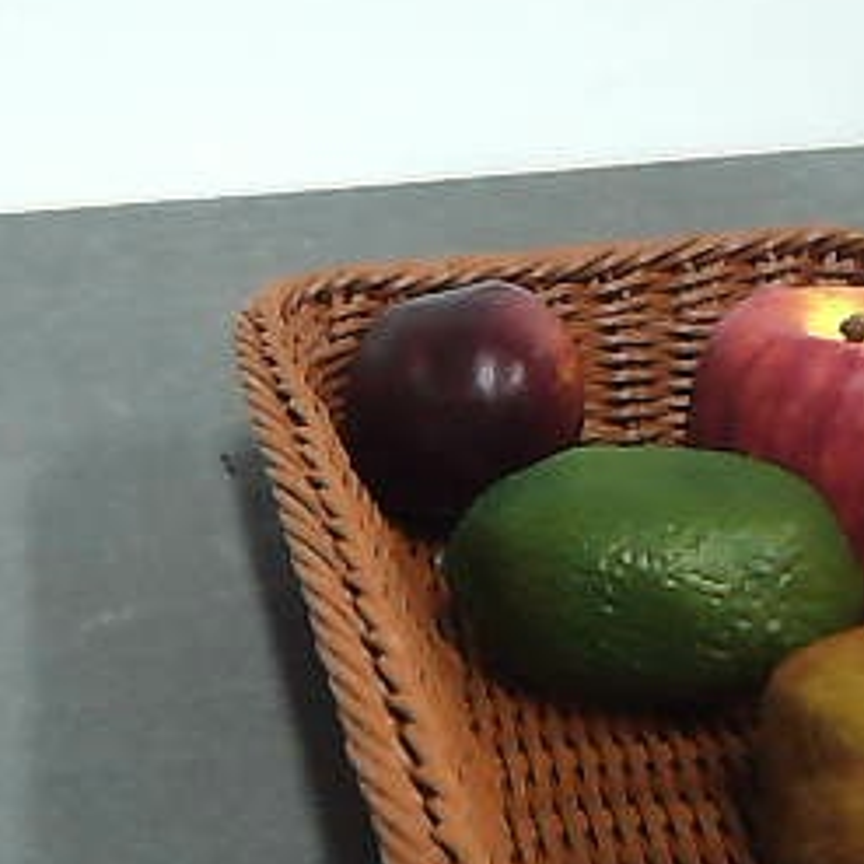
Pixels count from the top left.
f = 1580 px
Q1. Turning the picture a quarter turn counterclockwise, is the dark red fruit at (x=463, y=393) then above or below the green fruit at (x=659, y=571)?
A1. below

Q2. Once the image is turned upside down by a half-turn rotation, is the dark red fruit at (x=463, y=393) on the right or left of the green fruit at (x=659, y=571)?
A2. right

